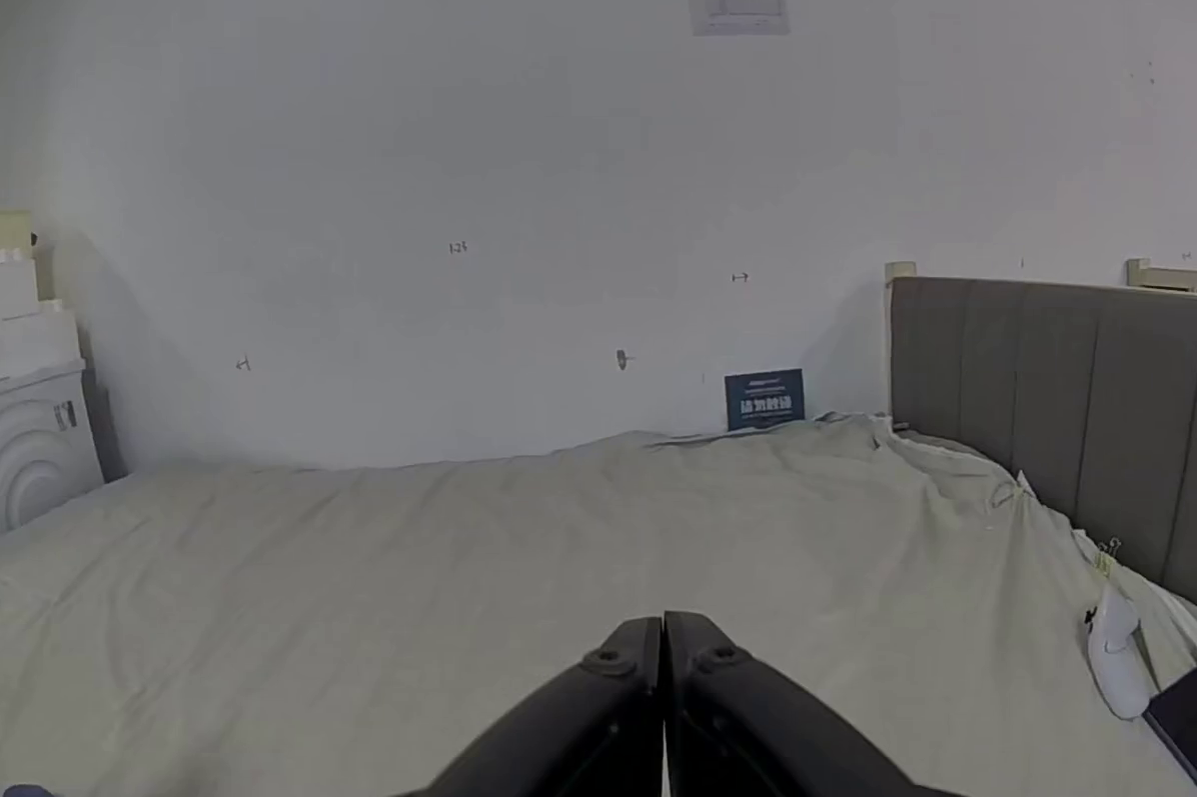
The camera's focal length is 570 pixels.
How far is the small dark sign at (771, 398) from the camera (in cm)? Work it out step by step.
True size: about 17.4 cm
Endpoints: (727, 403), (803, 395)
Apparent size = sqrt((803 - 727)^2 + (403 - 395)^2) = 76 px
Distance = focal length * true size / apparent size = 570 * 17.4 / 76 = 130.5 cm
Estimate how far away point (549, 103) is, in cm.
112.7
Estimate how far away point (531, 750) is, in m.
0.061
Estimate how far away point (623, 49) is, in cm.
111.4
